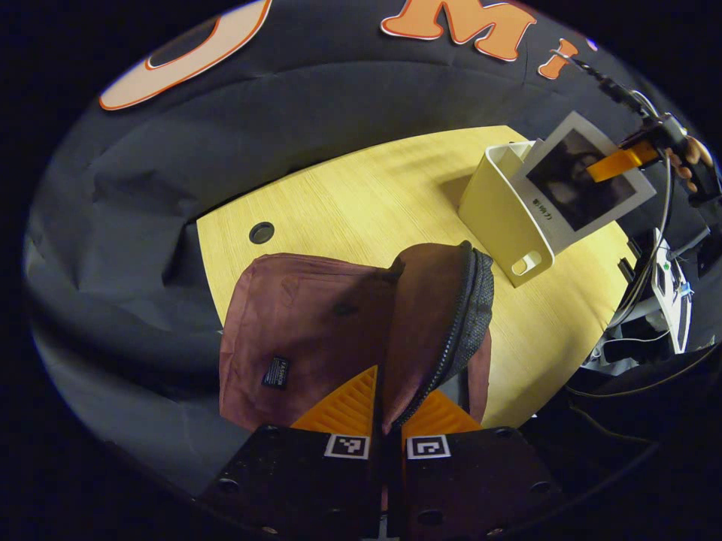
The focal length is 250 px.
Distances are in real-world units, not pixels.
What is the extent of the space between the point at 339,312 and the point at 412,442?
25.0 centimetres

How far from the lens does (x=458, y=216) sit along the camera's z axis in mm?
452

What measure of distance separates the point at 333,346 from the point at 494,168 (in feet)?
1.221

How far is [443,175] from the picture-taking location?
19.67 inches

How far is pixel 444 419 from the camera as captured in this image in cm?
7.9

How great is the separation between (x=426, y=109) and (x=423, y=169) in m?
0.175

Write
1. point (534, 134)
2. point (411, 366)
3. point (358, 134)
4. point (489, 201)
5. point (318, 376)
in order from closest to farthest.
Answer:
point (411, 366)
point (318, 376)
point (489, 201)
point (358, 134)
point (534, 134)

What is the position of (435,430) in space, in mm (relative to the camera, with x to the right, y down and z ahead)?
(28, 74, 72)

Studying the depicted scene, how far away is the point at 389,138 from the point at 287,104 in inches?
12.69

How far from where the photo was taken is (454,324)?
0.324 ft

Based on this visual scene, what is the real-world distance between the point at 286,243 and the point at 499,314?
41.5 centimetres

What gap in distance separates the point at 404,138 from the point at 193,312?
708 millimetres

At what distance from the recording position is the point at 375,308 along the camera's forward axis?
310 mm

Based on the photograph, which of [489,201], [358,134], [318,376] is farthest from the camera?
[358,134]

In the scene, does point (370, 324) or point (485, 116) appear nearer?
point (370, 324)

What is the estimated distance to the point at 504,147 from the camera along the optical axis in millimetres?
306

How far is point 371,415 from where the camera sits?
85mm

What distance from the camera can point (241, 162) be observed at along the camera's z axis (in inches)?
13.81

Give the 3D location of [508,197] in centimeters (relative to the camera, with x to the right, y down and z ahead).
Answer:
(22.3, -13.0, 30.0)

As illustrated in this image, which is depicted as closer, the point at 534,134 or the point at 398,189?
the point at 398,189

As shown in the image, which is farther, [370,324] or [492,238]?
[492,238]

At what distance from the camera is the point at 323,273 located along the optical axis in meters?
0.327

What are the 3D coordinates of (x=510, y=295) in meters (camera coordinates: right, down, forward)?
(0.278, 0.053, 0.382)
